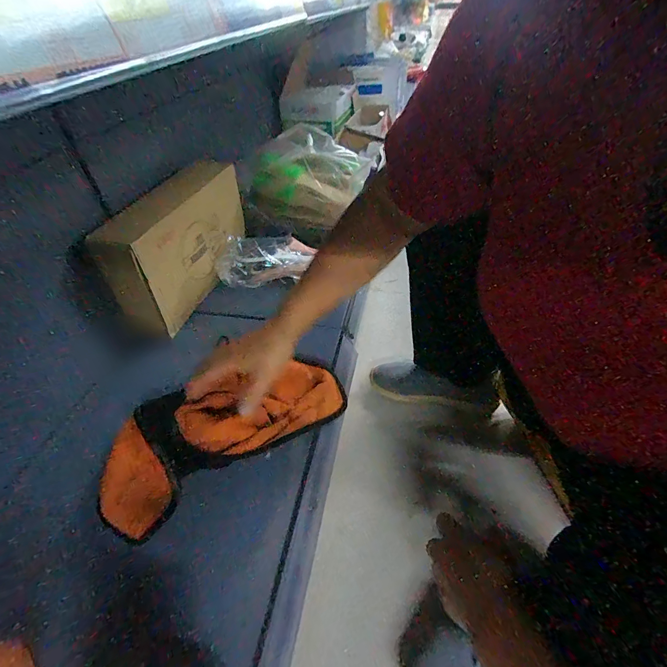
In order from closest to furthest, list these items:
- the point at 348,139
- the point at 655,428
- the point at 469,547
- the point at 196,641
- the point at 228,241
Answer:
the point at 196,641
the point at 655,428
the point at 469,547
the point at 228,241
the point at 348,139

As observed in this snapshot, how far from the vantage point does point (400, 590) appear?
0.467m

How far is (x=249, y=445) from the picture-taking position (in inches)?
15.75

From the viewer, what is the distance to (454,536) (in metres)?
0.500

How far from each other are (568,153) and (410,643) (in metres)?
0.659

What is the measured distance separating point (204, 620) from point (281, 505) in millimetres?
115

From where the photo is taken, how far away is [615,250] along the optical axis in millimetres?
475

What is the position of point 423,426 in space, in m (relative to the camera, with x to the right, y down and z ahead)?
(0.166, 0.172, 0.632)

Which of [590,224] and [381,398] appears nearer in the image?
[590,224]

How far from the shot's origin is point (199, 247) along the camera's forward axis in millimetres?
585

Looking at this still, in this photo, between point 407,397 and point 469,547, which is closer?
point 469,547

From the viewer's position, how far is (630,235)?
463 millimetres

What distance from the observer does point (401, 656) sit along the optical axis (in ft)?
1.355

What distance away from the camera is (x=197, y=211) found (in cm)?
58.9

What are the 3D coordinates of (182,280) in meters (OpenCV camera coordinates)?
(-0.251, -0.088, 0.570)

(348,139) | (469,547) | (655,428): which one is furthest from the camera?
(348,139)

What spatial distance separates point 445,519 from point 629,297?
16.26 inches

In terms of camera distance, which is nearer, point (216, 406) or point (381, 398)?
point (216, 406)

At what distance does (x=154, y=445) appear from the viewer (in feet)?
1.311

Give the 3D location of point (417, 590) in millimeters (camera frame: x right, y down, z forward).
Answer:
(114, 348, 463)

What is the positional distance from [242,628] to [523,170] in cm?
62.7

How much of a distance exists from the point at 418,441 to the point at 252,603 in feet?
1.249

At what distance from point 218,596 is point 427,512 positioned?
335 millimetres
